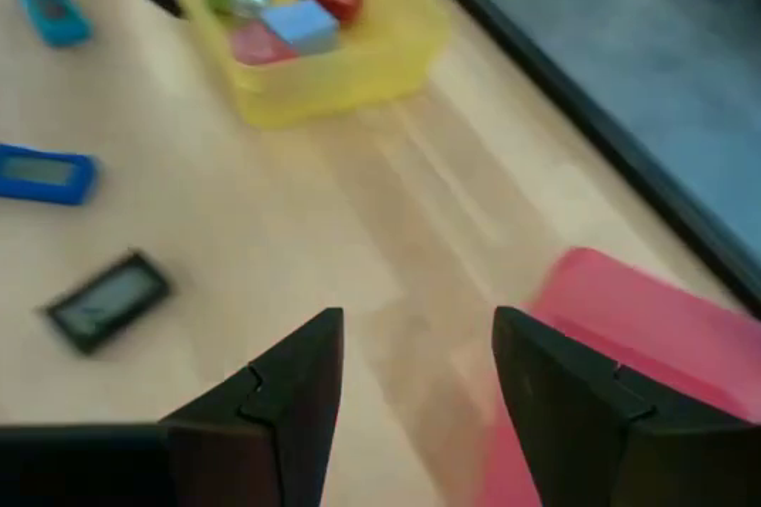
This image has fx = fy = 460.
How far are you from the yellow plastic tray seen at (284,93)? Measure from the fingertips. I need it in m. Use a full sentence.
The gap between the jaw tips and the yellow plastic tray seen at (284,93) is about 0.285 m.

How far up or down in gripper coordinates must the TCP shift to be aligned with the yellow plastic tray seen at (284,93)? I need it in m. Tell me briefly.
Move 0.044 m up.

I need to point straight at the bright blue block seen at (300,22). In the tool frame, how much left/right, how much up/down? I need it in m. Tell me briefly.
Go 0.082 m left and 0.100 m up.

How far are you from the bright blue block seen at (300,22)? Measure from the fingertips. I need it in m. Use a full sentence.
The gap between the jaw tips and the bright blue block seen at (300,22) is about 0.374 m.

